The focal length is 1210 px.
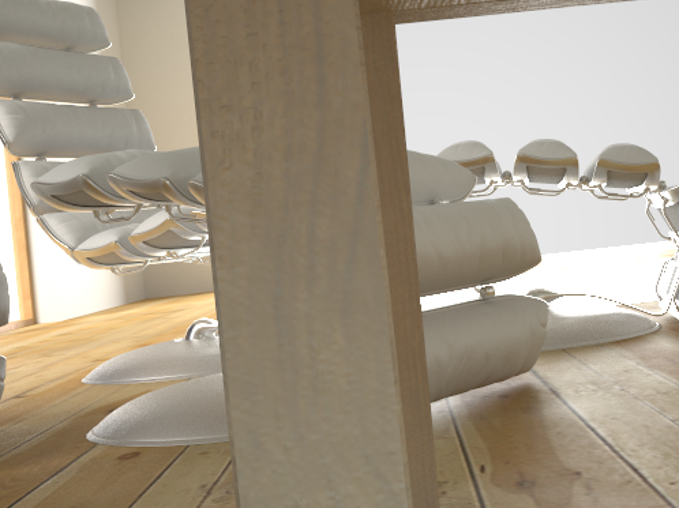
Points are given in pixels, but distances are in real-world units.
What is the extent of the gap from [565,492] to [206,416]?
74 cm

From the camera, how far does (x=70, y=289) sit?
21.4ft

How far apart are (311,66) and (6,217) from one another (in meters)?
6.01

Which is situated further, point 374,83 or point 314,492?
point 374,83

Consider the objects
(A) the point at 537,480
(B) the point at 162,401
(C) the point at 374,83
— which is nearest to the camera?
(C) the point at 374,83

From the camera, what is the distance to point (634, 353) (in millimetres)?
2158

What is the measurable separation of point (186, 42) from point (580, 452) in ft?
24.1

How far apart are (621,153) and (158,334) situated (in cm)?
234

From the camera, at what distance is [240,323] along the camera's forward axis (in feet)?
0.92

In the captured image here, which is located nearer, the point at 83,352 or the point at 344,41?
the point at 344,41

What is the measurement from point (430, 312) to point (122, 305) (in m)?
5.99

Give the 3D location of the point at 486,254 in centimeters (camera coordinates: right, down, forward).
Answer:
(22, 0, 180)

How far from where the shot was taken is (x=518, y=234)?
1.88m

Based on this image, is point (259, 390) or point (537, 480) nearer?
point (259, 390)

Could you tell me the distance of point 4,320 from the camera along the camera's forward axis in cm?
209

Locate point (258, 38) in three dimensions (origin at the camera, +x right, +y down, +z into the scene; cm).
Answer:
(-2, -5, 28)

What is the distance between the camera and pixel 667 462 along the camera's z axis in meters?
1.22

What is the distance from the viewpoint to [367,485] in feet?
0.92

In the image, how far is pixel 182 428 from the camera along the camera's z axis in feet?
5.76

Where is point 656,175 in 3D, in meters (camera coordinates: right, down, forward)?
(0.62, -0.15, 2.33)

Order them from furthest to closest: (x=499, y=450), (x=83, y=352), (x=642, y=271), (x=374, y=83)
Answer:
(x=642, y=271), (x=83, y=352), (x=499, y=450), (x=374, y=83)

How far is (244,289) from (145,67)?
831cm

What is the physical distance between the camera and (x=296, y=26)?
278 millimetres
